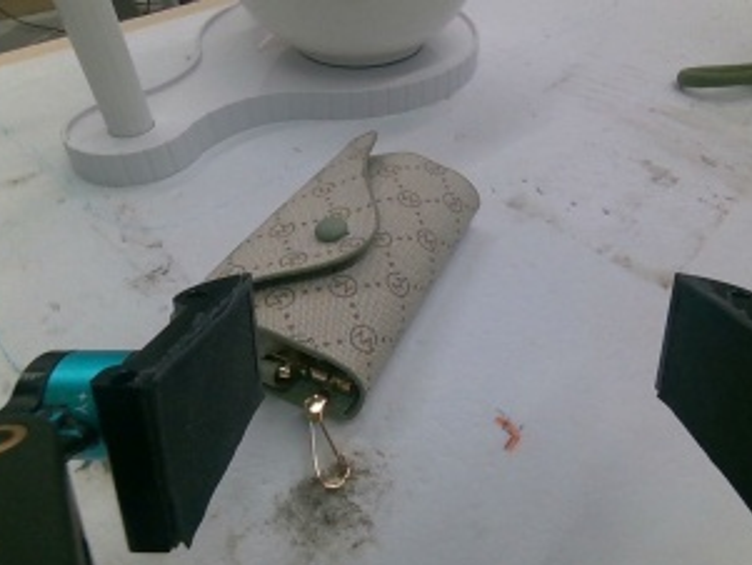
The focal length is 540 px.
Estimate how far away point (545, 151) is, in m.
0.266
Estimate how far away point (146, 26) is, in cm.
39.1
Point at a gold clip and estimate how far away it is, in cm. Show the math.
Pixel: (333, 481)
Opposite edges: (308, 399), (338, 487)
Apparent size = √((338 − 308)² + (487 − 399)²) = 93 px
Physical size ≈ 2.6 cm
Depth = focal length × physical size / apparent size = 540 × 2.6 / 93 = 15.1 cm
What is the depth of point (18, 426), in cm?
6.5
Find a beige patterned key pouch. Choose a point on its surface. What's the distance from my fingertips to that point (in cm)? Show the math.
Where the fingertips would meet: at (458, 336), depth ≈ 11.4 cm
Beige patterned key pouch: at (343, 256), depth ≈ 16.3 cm
Ahead = object depth − fingertip depth = 16.3 − 11.4 = 4.9 cm
Right of the fingertips ≈ -3.0 cm
Down from the fingertips ≈ -2.1 cm
Distance = √(ahead² + right² + down²) = √(4.9² + (-3.0)² + (-2.1)²) = 6.1 cm
